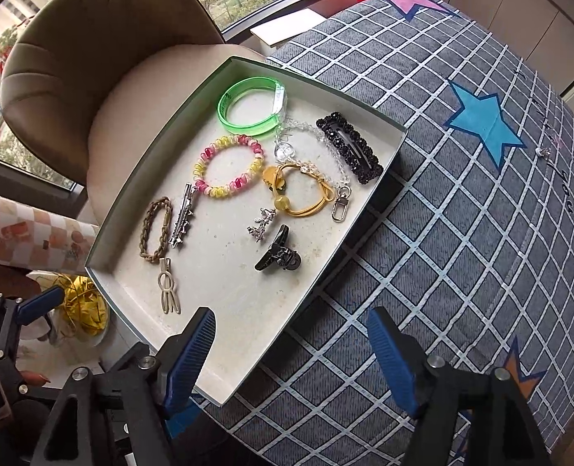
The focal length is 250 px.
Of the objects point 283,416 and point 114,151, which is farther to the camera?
point 114,151

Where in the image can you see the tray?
[252, 360]

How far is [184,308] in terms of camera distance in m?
0.224

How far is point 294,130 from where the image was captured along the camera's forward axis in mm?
239

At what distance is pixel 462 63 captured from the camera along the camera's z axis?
0.236m

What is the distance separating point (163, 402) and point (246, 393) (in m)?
0.177

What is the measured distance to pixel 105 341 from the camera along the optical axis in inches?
33.28

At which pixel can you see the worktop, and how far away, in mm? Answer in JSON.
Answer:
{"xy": [482, 253], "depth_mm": 196}

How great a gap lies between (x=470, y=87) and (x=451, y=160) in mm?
140

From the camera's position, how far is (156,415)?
5.0cm

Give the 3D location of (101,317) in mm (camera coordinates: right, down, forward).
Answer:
(-807, 352, 835)

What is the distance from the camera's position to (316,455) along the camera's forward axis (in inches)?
7.17

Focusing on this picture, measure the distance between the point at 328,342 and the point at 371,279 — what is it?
68mm

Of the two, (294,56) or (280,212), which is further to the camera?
(294,56)

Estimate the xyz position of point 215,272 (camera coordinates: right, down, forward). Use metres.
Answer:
(-0.066, 0.036, 0.225)

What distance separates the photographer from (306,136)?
236 mm

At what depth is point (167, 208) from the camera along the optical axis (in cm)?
23.8

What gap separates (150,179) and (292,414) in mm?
285

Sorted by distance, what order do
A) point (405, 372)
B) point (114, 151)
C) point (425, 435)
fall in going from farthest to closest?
point (114, 151) → point (405, 372) → point (425, 435)
